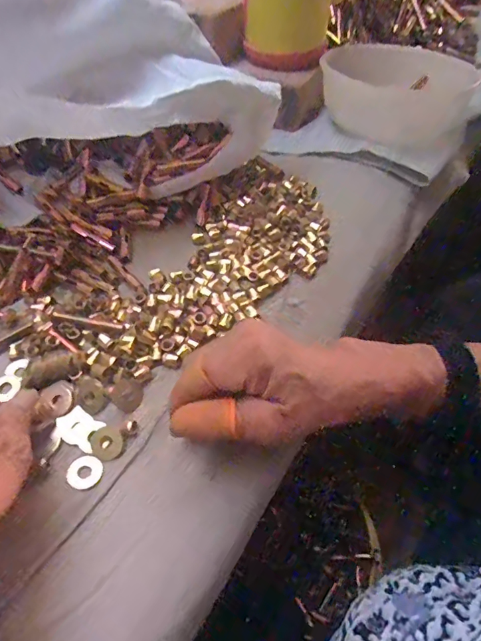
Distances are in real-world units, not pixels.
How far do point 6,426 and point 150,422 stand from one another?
8.4 centimetres

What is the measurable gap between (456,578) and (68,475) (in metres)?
0.263

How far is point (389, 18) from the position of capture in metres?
0.517

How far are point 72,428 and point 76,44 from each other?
12.83 inches

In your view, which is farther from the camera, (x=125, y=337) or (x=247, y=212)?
(x=247, y=212)

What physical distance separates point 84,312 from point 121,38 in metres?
0.238

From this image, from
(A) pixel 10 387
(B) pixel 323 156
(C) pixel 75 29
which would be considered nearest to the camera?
(A) pixel 10 387

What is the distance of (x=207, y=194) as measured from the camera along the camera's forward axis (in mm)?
398

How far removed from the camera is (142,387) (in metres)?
0.293

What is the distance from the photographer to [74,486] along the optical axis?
254 millimetres

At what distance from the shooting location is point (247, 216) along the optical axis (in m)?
0.390

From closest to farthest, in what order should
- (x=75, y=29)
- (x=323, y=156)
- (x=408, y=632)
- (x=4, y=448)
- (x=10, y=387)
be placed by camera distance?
(x=4, y=448) → (x=408, y=632) → (x=10, y=387) → (x=75, y=29) → (x=323, y=156)

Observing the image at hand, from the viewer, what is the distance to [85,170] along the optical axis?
41.0 centimetres

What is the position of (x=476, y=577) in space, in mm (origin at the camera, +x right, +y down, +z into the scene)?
(158, 173, 281)

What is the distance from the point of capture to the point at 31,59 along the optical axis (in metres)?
0.371

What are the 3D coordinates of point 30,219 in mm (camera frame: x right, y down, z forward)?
(-193, -93, 386)

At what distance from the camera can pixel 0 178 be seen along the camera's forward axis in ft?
1.308

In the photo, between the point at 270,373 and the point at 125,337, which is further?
the point at 125,337

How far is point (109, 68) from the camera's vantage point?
1.221 feet

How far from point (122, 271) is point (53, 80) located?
19.1 cm

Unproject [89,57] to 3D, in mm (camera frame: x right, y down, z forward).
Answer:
(-133, -232, 369)

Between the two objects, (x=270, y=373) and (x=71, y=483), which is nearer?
(x=270, y=373)

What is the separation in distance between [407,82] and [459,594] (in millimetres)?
482
